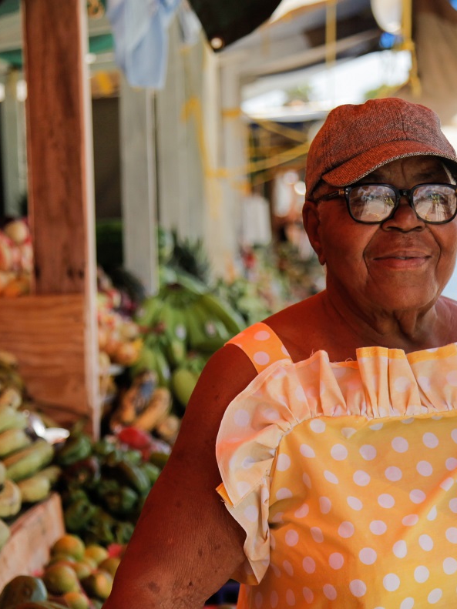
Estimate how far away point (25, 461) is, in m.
4.332
